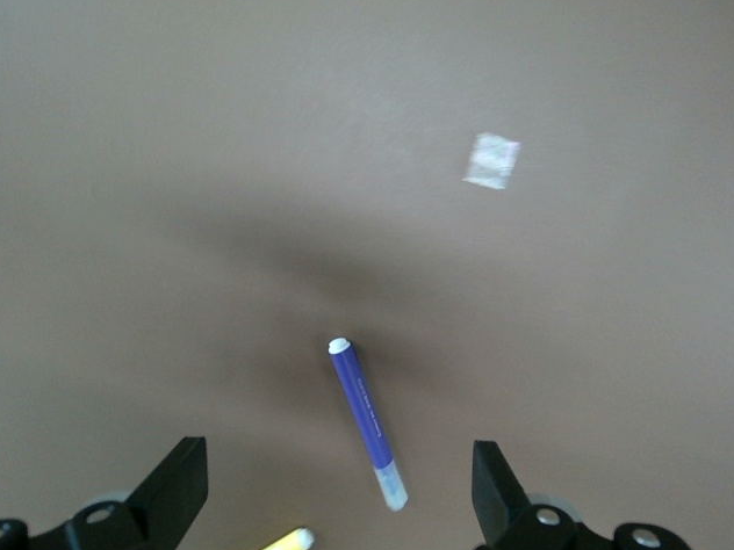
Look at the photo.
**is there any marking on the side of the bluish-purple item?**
yeah, there's a line of small pale lettering running along its side.

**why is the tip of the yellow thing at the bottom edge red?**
it isn't red, the tip of the yellow thing is white.

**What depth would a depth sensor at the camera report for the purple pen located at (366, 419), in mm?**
305 mm

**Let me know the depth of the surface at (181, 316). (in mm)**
300 mm

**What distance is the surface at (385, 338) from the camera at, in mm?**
300 mm

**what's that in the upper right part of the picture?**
a small shiny whitish patch

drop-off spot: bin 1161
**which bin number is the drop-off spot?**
bin 1161

